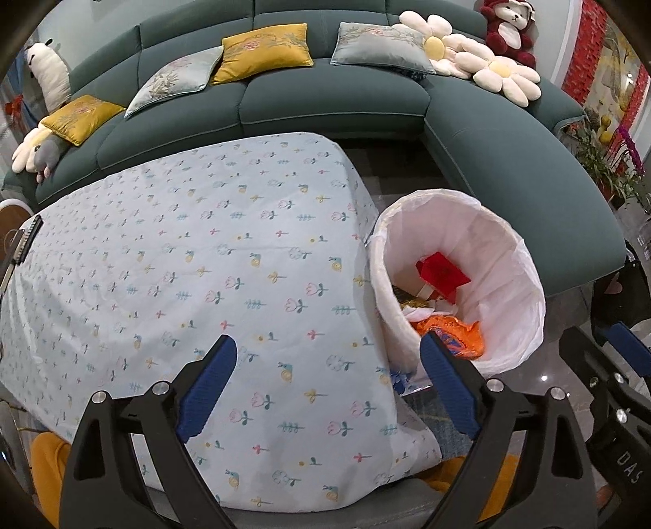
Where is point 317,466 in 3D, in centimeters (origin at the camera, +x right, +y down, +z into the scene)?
(-0.8, 19.3, 18.1)

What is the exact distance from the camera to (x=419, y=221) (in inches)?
13.79

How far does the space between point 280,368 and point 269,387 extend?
0.076 feet

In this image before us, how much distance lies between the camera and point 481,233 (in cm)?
34.0

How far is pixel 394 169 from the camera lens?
3.467ft

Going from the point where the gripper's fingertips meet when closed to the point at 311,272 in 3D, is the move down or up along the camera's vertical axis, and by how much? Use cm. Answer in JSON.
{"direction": "up", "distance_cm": 2.5}

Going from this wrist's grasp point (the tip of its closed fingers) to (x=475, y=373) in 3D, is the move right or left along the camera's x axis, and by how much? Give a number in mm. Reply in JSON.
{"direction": "right", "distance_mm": 56}

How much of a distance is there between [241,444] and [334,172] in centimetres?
39.0

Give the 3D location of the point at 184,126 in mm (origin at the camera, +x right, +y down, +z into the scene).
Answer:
(-514, -501, 702)

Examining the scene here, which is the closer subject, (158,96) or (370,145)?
(158,96)

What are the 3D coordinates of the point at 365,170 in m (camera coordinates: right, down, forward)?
(0.174, -0.418, 1.051)

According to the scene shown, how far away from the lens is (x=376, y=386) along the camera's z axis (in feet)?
0.73

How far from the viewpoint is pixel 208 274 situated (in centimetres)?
28.8

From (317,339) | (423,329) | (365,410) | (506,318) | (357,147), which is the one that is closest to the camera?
(365,410)

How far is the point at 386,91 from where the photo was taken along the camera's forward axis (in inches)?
28.65

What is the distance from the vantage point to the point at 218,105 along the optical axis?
0.71m

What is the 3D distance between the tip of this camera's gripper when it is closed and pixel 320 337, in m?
0.13

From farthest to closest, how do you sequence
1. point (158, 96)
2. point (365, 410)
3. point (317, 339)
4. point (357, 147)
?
point (357, 147), point (158, 96), point (317, 339), point (365, 410)

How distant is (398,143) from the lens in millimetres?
1151

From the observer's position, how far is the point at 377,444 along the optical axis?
192mm

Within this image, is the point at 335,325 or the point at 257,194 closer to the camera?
the point at 335,325

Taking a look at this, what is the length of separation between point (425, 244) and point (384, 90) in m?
0.68

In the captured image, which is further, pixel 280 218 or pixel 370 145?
pixel 370 145

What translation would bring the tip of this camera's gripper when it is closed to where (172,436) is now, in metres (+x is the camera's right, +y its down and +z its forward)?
(-0.043, 0.013, -0.083)

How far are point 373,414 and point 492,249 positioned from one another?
0.30 meters

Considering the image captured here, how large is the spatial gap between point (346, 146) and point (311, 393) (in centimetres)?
115.7

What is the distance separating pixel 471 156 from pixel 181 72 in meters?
1.15
